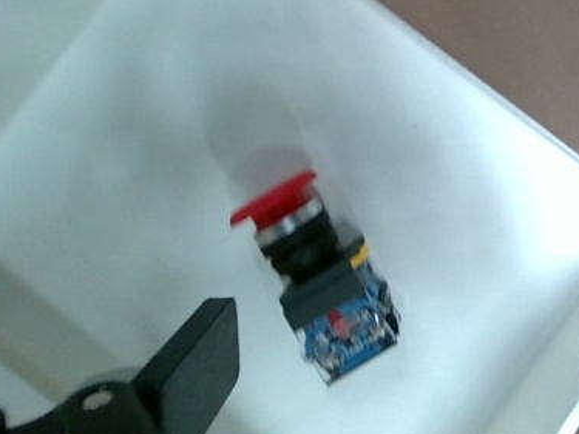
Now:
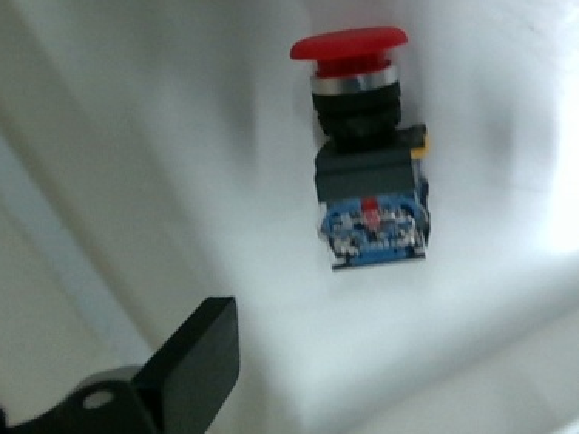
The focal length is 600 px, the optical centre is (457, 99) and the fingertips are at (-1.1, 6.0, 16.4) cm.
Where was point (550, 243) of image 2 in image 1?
[509, 286]
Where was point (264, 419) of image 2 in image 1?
out of view
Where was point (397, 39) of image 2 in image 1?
[308, 177]
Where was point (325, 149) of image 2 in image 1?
[288, 287]
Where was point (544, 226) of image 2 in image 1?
[497, 275]
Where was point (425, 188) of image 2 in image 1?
[382, 286]
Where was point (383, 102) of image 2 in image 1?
[316, 231]
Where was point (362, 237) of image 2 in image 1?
[340, 347]
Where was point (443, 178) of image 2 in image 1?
[397, 271]
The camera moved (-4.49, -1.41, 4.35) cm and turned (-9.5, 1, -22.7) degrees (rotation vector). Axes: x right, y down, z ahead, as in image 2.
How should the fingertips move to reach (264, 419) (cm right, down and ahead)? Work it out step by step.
Same point in image 1: out of view, so can't triangulate
Depth by eye ≈ 24.4 cm
Right of the camera ≈ -7.9 cm
Down from the camera ≈ 13.2 cm
Offset = (right, down, depth) − fingertips = (-7.9, 13.2, 24.4) − (-1.1, 6.0, 16.4) = (-6.8, 7.2, 8.0) cm
Between the fingers? no
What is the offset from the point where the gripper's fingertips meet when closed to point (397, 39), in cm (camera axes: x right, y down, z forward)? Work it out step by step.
Same point in image 1: (308, 177)
Lens distortion: small
With the camera's turn undone = (308, 177) rotated by (9.5, -1, 22.7) degrees = (298, 14)
Shift in x = 298 − 397 = -99 px
Pixels from centre = 298 − 457 = -159 px
Depth = (focal length × move right − pixels from centre × move ahead) / shift = (600 × (-4.49) − (-159) × 4.35) / (-99) = (-2694 − (-691.65)) / (-99) = -2002.35 / (-99) = 20.2 cm
Right of the camera = (x − centre x) × depth / focal length = (397 − 457) × 20.2 / 600 = -2.0 cm
Down from the camera = (y − centre y) × depth / focal length = (39 − 99) × 20.2 / 600 = -2.0 cm
Offset = (right, down, depth) − fingertips = (-2.0, -2.0, 20.2) − (-1.1, 6.0, 16.4) = (-0.9, -8.0, 3.8) cm
Between the fingers? no
